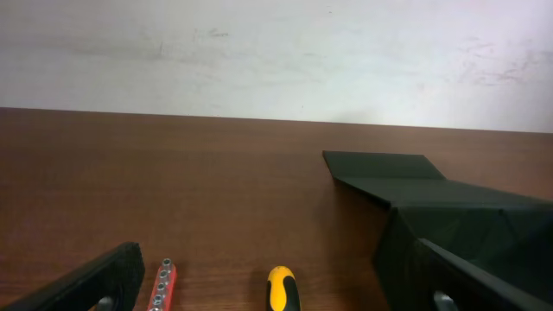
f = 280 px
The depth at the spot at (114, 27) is 0.511m.
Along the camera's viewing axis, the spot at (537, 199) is 0.309m out.
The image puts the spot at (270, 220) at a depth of 0.356m.
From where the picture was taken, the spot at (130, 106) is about 0.590m away.
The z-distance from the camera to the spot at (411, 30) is 0.571m.
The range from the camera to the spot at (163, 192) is 0.384m.
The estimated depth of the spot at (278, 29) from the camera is 0.544m.
